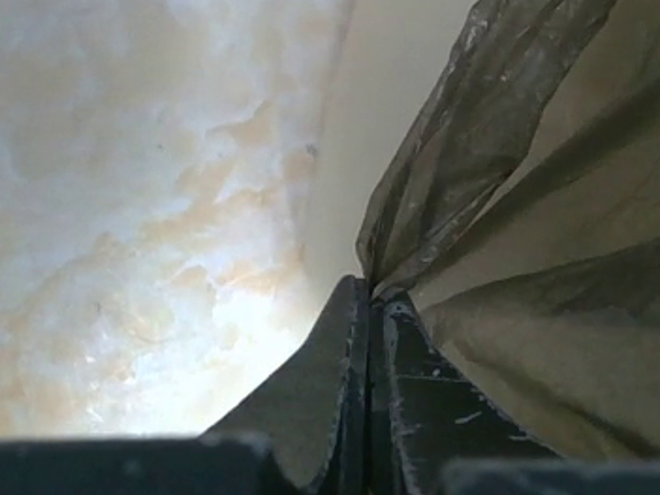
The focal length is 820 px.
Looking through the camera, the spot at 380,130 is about 332 mm away.
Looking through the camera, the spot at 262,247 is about 330 mm away.
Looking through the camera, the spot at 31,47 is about 291 mm away.
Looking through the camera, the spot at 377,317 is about 120 mm away.
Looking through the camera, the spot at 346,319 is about 118 mm away.
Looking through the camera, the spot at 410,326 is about 116 mm away.
